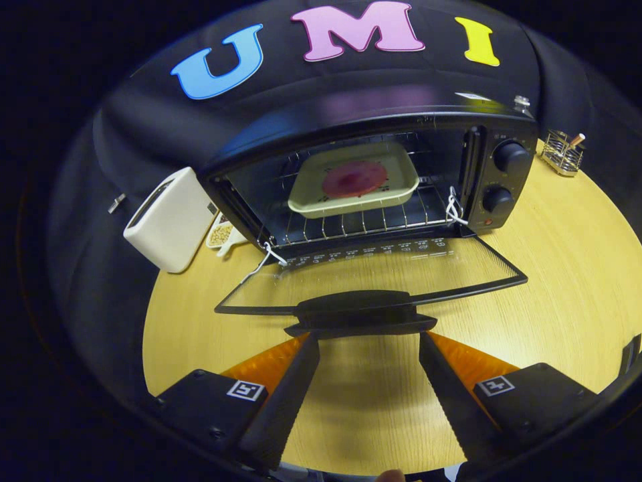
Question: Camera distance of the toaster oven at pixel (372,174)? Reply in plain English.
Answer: The toaster oven at pixel (372,174) lies at roughly 27.2 centimeters from the camera.

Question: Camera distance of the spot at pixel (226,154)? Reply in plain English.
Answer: The spot at pixel (226,154) lies at roughly 18.7 centimeters from the camera.

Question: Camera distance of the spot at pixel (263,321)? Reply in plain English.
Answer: The spot at pixel (263,321) lies at roughly 27.0 centimeters from the camera.

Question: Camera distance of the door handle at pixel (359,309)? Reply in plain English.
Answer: The door handle at pixel (359,309) lies at roughly 16.3 centimeters from the camera.

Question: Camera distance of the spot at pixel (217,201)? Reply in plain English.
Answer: The spot at pixel (217,201) lies at roughly 22.9 centimeters from the camera.

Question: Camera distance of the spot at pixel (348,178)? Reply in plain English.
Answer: The spot at pixel (348,178) lies at roughly 28.4 centimeters from the camera.

